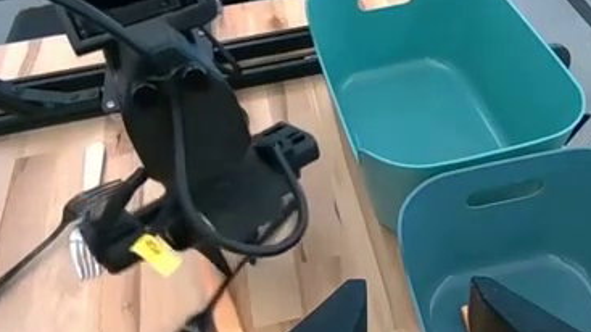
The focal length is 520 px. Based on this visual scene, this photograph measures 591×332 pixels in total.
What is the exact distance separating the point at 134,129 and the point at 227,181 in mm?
70

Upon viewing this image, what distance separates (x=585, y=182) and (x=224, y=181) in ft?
0.854

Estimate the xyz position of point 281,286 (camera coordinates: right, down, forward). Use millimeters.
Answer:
(-11, 104, 453)

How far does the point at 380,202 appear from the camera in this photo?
439 mm

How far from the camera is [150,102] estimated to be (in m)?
0.279

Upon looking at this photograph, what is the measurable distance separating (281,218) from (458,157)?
0.239 metres

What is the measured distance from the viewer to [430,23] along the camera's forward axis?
1.909ft

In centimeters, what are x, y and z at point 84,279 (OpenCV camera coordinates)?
(-18.5, 10.2, 49.1)

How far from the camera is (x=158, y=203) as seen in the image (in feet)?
1.210

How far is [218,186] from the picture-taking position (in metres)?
0.333

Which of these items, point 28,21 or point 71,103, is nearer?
point 71,103

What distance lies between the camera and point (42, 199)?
0.567 metres

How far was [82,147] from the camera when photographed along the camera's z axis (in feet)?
2.004

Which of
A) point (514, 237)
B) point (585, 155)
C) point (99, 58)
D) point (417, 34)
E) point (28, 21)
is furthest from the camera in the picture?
point (28, 21)

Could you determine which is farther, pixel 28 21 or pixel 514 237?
pixel 28 21

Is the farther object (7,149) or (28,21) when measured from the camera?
(28,21)

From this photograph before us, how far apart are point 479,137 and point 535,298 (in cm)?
18.8

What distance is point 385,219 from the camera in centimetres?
46.2

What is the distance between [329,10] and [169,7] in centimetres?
27.2

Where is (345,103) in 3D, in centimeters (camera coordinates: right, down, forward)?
(5.7, -6.8, 58.8)

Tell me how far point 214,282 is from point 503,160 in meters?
0.264

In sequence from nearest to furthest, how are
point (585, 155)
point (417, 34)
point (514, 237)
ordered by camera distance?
point (585, 155) → point (514, 237) → point (417, 34)

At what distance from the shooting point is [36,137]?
0.632 m
